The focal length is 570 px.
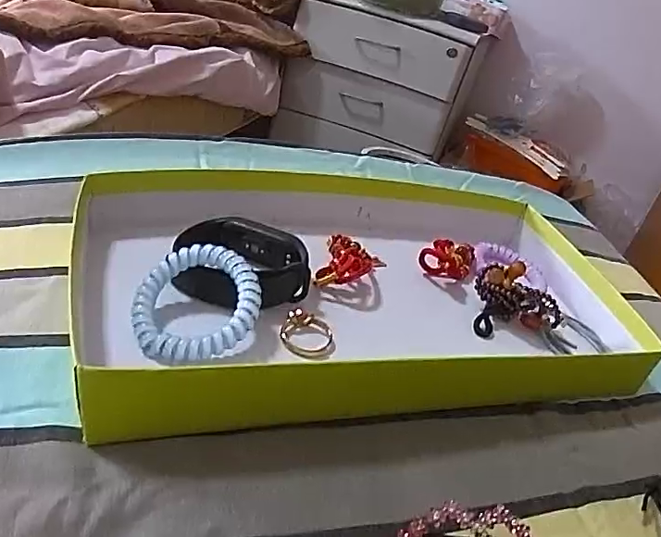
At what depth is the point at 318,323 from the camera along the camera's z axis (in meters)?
0.247

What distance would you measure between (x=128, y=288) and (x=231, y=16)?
114.8cm

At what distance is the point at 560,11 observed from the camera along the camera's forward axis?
4.660 feet

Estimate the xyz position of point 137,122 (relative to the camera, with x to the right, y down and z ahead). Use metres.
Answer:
(-0.322, -0.266, 0.918)

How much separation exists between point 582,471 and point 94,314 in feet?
0.722

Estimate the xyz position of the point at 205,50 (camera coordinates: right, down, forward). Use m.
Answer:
(-0.234, -0.430, 1.020)

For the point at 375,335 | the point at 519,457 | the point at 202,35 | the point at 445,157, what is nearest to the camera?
the point at 519,457

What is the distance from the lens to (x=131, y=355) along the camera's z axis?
0.211 m

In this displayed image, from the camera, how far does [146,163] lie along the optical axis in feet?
1.170

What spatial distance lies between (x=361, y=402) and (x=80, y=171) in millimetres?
245

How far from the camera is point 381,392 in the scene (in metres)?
0.203

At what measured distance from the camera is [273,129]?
4.447 ft

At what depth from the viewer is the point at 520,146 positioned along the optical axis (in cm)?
144.9

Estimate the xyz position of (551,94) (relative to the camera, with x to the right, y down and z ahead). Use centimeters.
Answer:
(59.4, -52.6, 148.0)

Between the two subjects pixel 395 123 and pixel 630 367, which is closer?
pixel 630 367

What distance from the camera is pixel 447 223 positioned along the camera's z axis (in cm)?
36.0

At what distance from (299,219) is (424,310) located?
0.091 metres

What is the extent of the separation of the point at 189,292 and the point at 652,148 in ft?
5.327

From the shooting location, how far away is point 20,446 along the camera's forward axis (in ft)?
0.537

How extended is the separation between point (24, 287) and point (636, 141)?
1.660 m

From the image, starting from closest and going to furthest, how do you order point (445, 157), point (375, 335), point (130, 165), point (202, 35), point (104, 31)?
point (375, 335) < point (130, 165) < point (104, 31) < point (202, 35) < point (445, 157)

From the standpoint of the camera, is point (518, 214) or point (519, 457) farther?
point (518, 214)

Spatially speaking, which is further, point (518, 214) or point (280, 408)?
point (518, 214)
